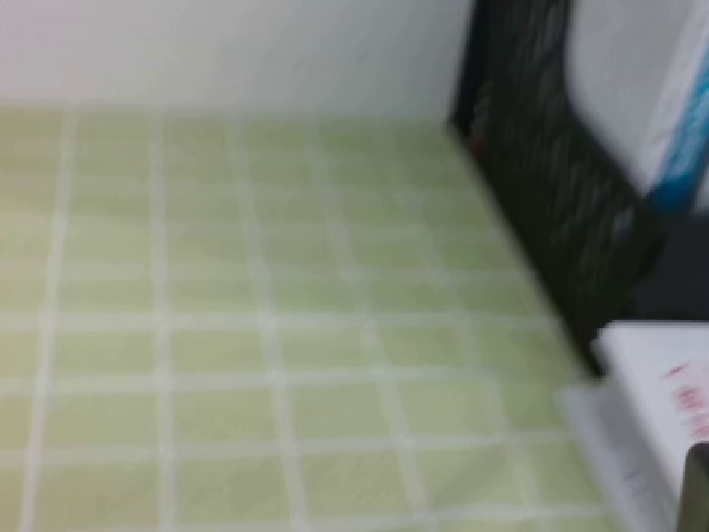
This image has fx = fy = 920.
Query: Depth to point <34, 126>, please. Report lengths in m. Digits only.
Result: 0.565
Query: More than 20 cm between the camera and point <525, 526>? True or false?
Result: true
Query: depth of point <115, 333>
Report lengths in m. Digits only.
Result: 0.424
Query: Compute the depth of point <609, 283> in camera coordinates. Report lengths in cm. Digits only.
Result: 43.7
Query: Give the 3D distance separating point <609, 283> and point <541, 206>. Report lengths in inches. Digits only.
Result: 3.6
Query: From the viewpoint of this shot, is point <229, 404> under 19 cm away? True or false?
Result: false
